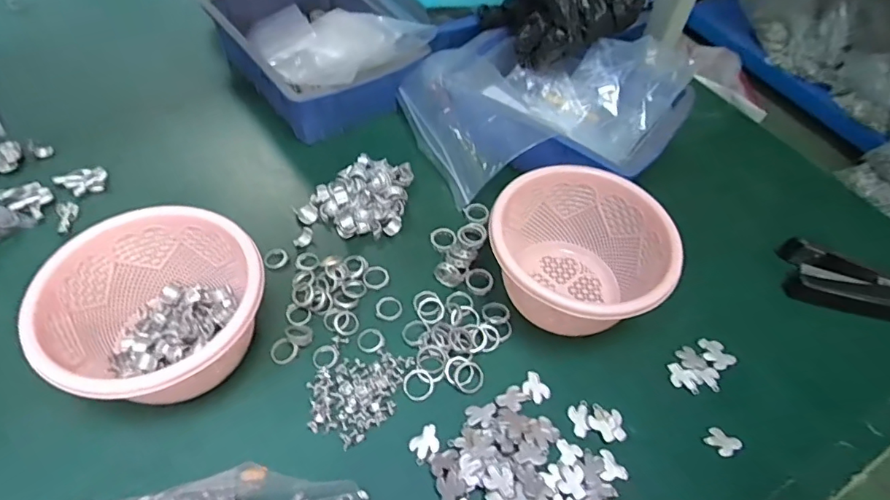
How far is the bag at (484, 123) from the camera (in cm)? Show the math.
Edge pixels: (432, 53), (495, 175)
Physical size ≈ 15.3 cm
Apparent size = sqrt((495 - 432)^2 + (175 - 53)^2) = 137 px
Focal length ≈ 520 px
Distance = focal length * physical size / apparent size = 520 * 15.3 / 137 = 58.1 cm
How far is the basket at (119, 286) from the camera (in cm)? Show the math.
Edge pixels: (18, 309), (259, 308)
Physical size ≈ 18.5 cm
Apparent size = sqrt((259 - 18)^2 + (309 - 308)^2) = 241 px
Distance = focal length * physical size / apparent size = 520 * 18.5 / 241 = 39.9 cm
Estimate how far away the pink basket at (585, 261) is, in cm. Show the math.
Edge pixels: (490, 247), (684, 249)
Physical size ≈ 16.8 cm
Apparent size = sqrt((684 - 490)^2 + (249 - 247)^2) = 194 px
Distance = focal length * physical size / apparent size = 520 * 16.8 / 194 = 45.0 cm
